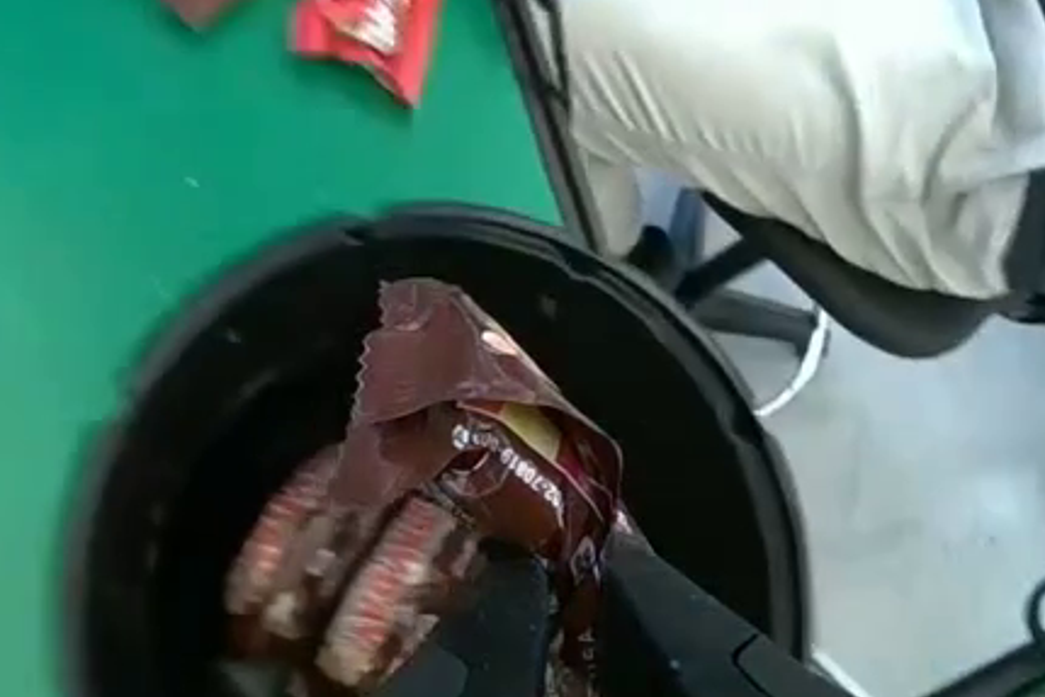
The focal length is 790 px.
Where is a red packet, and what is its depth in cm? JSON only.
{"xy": [368, 30], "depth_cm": 32.1}
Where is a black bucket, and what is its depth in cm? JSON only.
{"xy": [239, 397], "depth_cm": 18.5}
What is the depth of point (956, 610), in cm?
150.2
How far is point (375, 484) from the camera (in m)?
0.11
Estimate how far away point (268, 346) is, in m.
0.18
